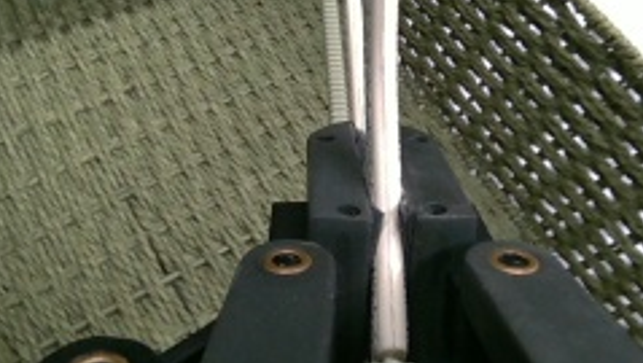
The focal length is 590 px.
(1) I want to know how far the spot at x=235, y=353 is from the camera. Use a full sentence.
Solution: The spot at x=235, y=353 appears at a camera distance of 6.1 centimeters.
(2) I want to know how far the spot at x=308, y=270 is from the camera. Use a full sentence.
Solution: The spot at x=308, y=270 appears at a camera distance of 7.5 centimeters.
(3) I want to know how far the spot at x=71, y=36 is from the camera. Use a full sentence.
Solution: The spot at x=71, y=36 appears at a camera distance of 30.5 centimeters.
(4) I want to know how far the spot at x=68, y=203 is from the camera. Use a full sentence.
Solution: The spot at x=68, y=203 appears at a camera distance of 26.7 centimeters.
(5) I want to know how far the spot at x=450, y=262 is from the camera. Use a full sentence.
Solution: The spot at x=450, y=262 appears at a camera distance of 8.5 centimeters.
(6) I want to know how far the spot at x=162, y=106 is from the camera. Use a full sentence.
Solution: The spot at x=162, y=106 appears at a camera distance of 29.8 centimeters.
